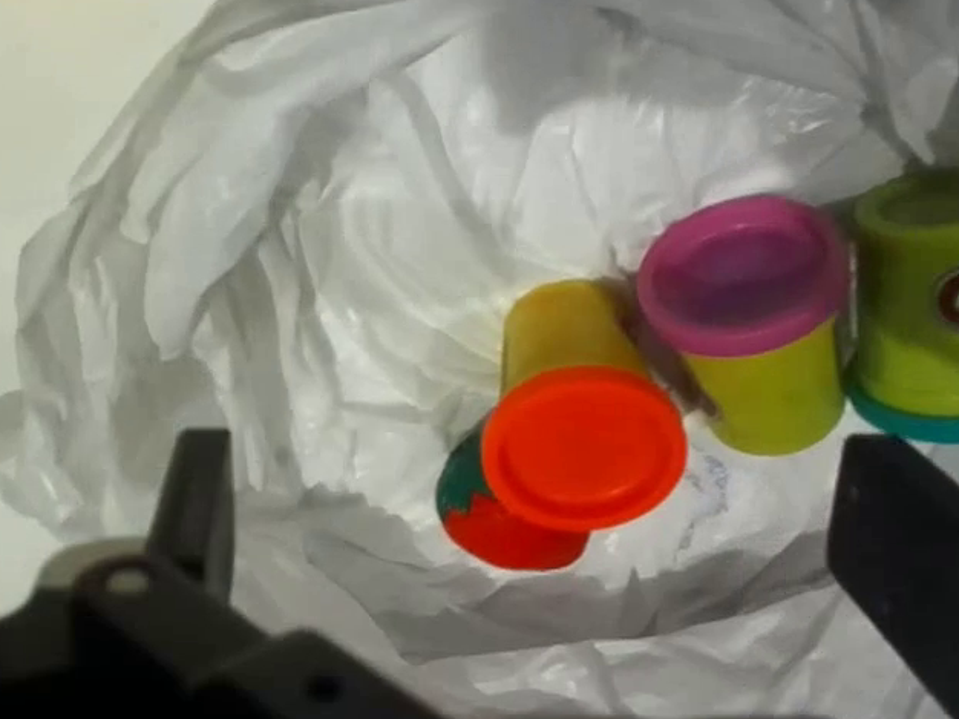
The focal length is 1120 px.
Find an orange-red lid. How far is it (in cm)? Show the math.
Location: (582, 430)
Endpoints: (483, 449), (685, 449)
Size in pixels = 685 − 483 = 202 px
True size ≈ 5.0 cm
Depth = focal length × true size ÷ size in pixels = 1120 × 5.0 ÷ 202 = 27.7 cm
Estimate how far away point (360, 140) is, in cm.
29.7
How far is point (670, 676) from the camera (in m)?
0.332
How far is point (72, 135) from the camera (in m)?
0.310
